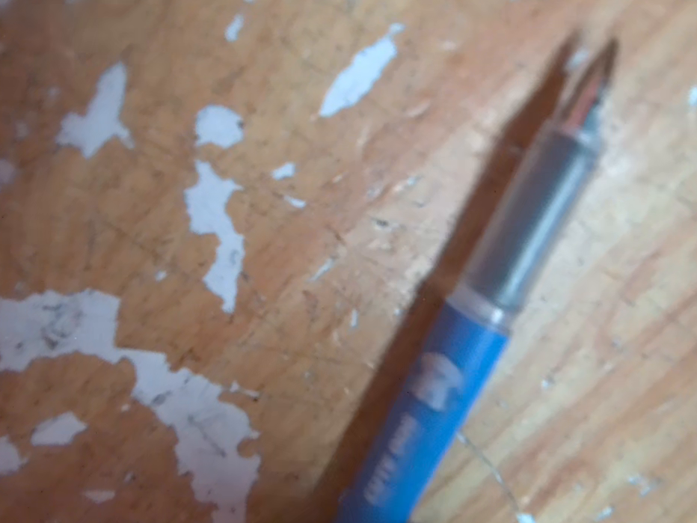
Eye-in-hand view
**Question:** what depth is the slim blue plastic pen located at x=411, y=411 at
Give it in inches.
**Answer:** 3.3 inches.

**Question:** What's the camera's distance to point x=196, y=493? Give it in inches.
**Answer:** 3.6 inches.

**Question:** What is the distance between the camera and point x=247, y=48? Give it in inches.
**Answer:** 3.0 inches.

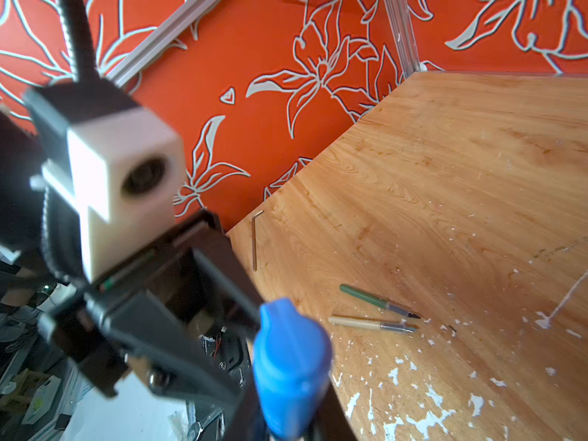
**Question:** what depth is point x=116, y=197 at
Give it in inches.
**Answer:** 3.5 inches.

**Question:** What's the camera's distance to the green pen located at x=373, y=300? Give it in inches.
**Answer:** 14.5 inches.

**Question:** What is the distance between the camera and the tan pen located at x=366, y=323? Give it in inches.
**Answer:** 14.0 inches.

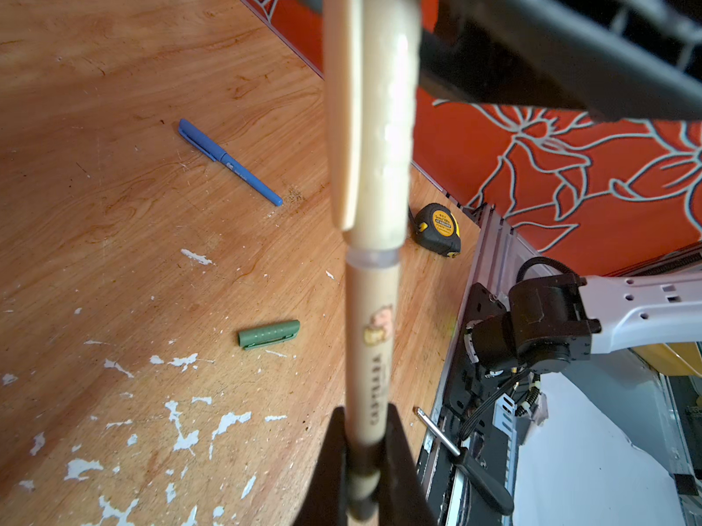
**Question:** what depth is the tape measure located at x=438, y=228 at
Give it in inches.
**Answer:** 17.0 inches.

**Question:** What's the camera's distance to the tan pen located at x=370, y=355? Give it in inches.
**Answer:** 2.5 inches.

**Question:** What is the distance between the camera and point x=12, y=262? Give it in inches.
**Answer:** 8.9 inches.

